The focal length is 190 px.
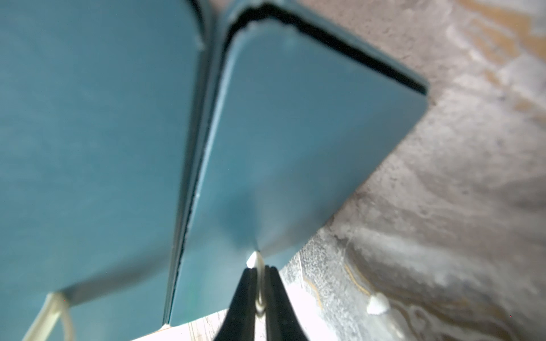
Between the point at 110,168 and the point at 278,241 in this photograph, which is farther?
the point at 278,241

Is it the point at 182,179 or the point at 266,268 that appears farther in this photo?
the point at 266,268

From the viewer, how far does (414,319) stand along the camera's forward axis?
2.82 inches

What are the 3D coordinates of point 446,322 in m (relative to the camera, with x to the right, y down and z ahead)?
(0.062, 0.048, 0.064)

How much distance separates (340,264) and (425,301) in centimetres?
3.7

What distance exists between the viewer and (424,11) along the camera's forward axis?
7.0 centimetres

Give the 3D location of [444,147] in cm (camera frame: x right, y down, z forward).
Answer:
(6.2, -0.7, 6.5)

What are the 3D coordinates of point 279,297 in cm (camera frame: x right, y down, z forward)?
(0.6, 4.5, 7.1)

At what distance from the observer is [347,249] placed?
0.097m

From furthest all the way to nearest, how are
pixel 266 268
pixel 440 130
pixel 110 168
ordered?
pixel 266 268 → pixel 440 130 → pixel 110 168

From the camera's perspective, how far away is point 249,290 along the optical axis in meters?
0.076

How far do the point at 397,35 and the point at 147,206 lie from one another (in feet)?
0.356

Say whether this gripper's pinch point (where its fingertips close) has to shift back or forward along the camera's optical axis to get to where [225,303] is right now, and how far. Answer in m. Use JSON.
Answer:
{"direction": "forward", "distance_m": 0.042}

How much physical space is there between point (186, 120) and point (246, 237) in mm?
57

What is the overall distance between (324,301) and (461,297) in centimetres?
6.5

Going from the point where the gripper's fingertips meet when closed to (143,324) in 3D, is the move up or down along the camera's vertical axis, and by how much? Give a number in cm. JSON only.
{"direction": "down", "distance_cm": 3.4}

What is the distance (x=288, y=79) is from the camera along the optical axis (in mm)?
41

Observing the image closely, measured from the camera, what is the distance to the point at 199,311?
12.5cm

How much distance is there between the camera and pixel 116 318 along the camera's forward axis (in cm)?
9.0

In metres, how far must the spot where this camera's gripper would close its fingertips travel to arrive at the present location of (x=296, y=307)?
0.057

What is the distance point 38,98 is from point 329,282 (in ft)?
0.417

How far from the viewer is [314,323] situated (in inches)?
4.55

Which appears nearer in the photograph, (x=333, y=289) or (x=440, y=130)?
(x=440, y=130)

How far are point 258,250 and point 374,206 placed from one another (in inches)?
2.30

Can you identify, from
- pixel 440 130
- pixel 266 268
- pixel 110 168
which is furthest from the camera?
pixel 266 268

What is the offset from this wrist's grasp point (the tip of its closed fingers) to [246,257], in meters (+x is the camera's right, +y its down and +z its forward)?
(-0.009, -0.009, 0.001)

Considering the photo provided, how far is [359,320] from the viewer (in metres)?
0.091
